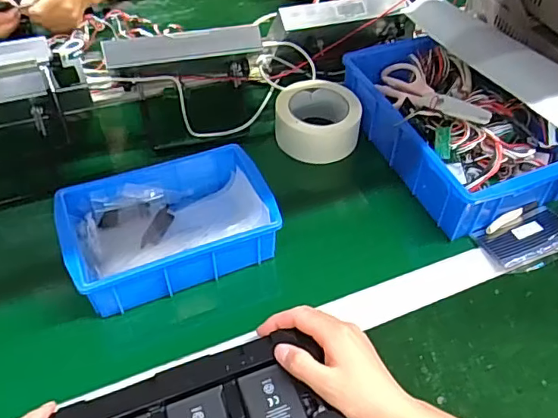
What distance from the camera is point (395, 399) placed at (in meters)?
0.42

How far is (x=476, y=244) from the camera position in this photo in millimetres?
584

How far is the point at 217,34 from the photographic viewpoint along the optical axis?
2.145ft

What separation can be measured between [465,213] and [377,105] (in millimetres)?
184

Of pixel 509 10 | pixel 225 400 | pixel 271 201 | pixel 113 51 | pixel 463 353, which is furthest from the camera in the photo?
pixel 509 10

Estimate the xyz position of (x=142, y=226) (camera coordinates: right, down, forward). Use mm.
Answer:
(-144, 18, 582)

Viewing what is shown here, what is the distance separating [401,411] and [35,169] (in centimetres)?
52.4

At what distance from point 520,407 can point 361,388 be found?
171 millimetres

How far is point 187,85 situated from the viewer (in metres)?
0.76

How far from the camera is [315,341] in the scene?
452 millimetres

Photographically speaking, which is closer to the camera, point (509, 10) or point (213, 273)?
point (213, 273)

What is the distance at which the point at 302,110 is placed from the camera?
2.314ft

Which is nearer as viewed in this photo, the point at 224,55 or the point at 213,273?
the point at 213,273

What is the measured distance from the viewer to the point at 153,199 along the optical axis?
0.60m

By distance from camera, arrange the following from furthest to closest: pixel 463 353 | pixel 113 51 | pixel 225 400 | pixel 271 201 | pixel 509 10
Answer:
pixel 509 10 > pixel 113 51 > pixel 271 201 > pixel 463 353 > pixel 225 400

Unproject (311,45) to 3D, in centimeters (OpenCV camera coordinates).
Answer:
(4.5, -22.6, 71.9)

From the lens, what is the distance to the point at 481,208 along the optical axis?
55.9cm

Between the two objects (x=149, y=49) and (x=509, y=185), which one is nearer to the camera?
(x=509, y=185)

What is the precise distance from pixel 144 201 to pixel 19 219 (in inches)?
9.12

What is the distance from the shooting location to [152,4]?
91.5cm

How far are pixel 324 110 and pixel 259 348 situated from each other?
36.8 cm

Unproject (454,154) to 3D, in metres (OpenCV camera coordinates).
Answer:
(0.199, -0.062, 0.572)

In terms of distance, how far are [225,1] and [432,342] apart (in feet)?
2.27
